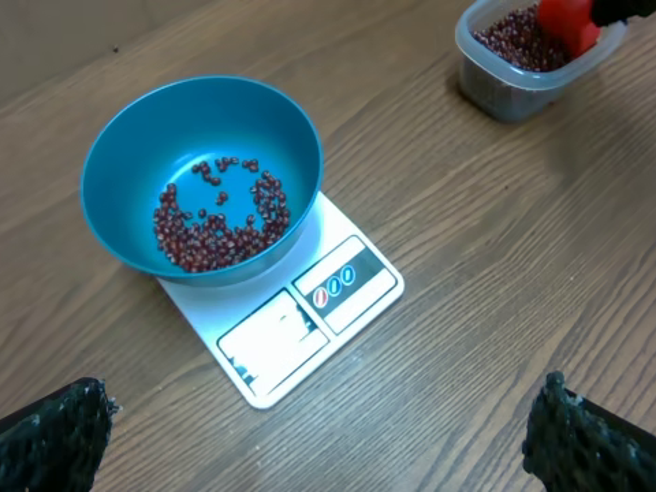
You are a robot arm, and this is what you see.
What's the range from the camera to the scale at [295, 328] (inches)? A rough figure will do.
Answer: 13 in
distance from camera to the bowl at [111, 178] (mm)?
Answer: 324 mm
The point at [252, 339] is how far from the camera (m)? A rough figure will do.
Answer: 0.33 m
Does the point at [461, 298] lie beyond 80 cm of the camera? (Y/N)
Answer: N
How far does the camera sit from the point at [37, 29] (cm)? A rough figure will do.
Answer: 45 cm
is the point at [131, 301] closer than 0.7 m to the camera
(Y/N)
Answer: Y
